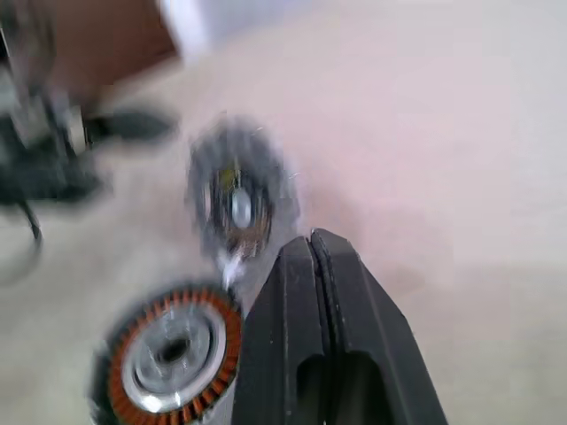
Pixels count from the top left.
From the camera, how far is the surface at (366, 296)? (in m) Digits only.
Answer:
0.068
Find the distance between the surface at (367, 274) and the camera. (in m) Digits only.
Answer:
0.073
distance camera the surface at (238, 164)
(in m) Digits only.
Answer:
0.177
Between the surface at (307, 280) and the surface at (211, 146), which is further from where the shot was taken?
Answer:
surface at (211, 146)
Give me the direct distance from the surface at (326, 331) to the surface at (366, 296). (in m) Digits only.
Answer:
0.011
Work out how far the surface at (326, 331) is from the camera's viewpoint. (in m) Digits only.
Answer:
0.064
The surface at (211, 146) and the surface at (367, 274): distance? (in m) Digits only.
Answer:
0.145
